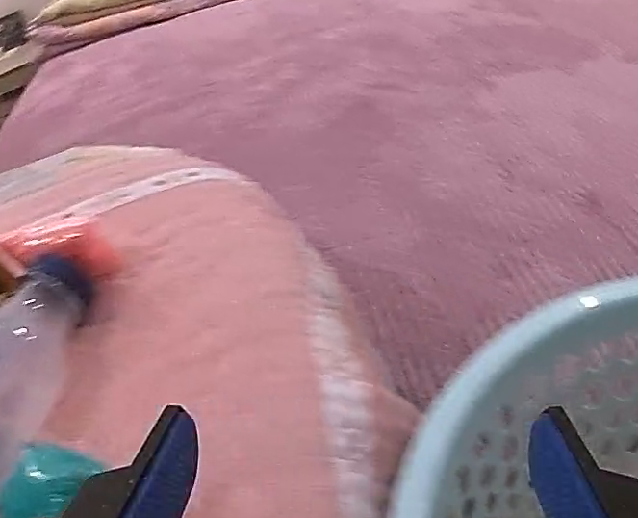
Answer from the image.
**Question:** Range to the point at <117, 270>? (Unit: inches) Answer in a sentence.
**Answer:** It's 12.6 in away.

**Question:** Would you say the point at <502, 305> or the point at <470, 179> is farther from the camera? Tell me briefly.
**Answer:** Looks like the point at <470, 179>.

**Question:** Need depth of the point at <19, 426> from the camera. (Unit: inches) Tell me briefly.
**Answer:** 9.1 in, roughly.

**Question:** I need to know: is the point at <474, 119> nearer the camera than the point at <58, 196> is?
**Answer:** no

